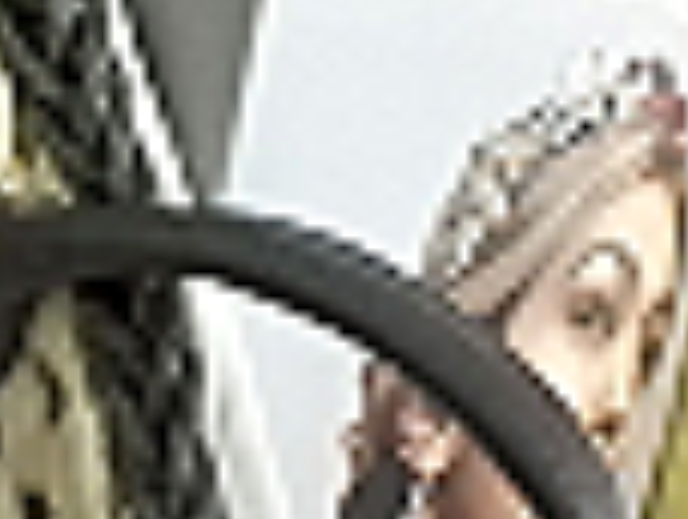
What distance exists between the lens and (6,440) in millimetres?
148

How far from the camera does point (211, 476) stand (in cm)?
13.7

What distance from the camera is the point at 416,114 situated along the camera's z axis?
15.6cm

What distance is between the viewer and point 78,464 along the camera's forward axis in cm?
13.7

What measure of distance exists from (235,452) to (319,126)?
0.146 ft

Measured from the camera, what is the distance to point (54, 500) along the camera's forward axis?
0.143 meters

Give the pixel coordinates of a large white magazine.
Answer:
(464, 90)

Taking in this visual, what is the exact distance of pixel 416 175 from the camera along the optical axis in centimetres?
16.0

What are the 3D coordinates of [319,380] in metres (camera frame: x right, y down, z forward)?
(-0.003, 0.016, 0.150)

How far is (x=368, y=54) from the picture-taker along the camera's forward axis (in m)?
0.148

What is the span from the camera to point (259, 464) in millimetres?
141

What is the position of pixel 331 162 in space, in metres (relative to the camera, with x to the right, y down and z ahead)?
(-0.002, -0.014, 0.150)

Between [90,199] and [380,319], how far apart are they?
0.148 feet

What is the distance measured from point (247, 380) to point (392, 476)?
30 mm

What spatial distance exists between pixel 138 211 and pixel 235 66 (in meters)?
0.028
